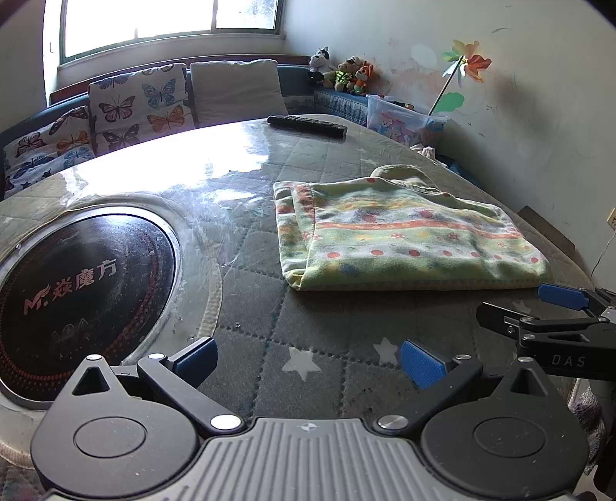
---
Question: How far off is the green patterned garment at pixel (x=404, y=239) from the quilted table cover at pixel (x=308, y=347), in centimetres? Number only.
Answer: 13.0

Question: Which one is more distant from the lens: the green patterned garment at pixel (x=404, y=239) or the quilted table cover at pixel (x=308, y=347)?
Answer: green patterned garment

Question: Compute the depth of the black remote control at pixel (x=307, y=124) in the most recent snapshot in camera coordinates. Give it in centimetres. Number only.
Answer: 51.9

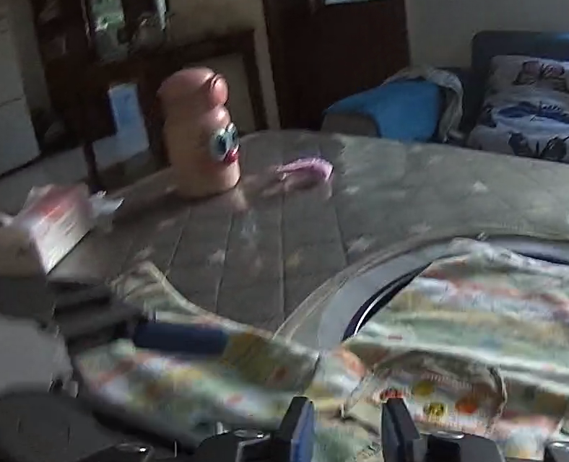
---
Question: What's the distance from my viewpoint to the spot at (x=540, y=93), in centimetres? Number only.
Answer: 162.5

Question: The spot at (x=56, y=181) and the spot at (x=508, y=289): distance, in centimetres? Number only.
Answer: 368.4

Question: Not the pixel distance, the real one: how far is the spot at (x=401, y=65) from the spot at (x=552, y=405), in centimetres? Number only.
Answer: 225.8

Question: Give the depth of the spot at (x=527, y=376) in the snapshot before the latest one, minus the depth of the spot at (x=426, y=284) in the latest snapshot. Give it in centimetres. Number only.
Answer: -31.6

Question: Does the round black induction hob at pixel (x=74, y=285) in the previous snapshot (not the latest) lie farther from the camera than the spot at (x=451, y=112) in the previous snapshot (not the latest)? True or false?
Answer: False

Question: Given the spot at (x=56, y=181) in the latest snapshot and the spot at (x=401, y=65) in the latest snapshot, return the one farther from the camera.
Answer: spot at (x=56, y=181) in the latest snapshot

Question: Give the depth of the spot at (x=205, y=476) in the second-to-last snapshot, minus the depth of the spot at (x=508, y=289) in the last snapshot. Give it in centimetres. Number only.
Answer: -33.0

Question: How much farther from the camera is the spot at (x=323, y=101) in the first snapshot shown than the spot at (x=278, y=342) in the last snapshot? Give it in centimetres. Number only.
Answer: 144.8

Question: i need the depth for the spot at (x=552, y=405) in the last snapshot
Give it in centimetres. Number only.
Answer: 25.5

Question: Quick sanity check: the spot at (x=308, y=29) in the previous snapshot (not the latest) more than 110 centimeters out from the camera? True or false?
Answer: True

